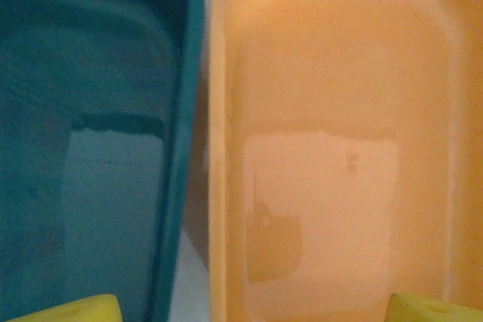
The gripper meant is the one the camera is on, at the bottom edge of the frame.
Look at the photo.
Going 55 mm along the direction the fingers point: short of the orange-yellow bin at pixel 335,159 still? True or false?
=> true
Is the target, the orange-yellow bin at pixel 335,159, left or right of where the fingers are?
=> right
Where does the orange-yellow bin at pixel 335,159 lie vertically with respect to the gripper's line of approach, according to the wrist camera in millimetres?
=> 9 mm up
